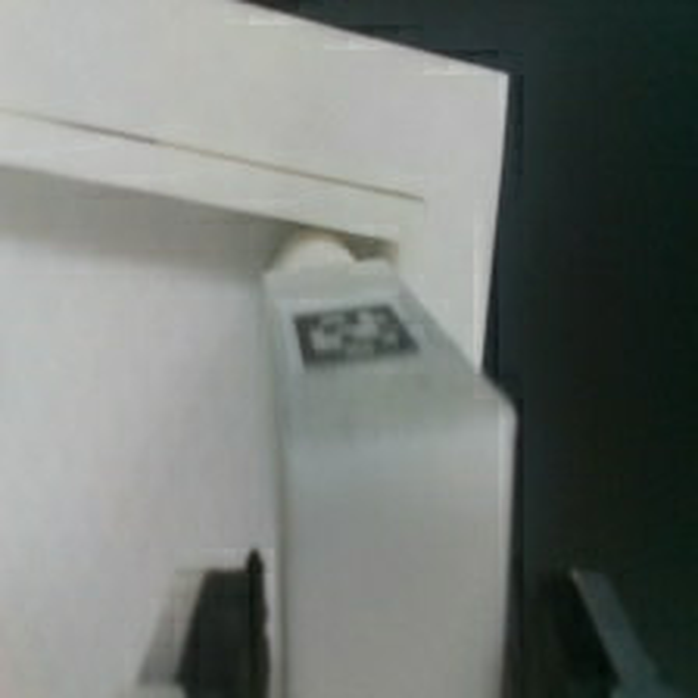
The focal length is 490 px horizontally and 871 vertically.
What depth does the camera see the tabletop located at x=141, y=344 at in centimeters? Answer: 14.8
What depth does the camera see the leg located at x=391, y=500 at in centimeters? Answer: 7.5
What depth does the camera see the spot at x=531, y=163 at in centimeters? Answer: 16.3
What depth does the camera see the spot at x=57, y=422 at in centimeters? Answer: 14.7
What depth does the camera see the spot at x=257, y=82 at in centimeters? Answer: 11.9
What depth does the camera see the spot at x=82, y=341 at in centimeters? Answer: 14.5
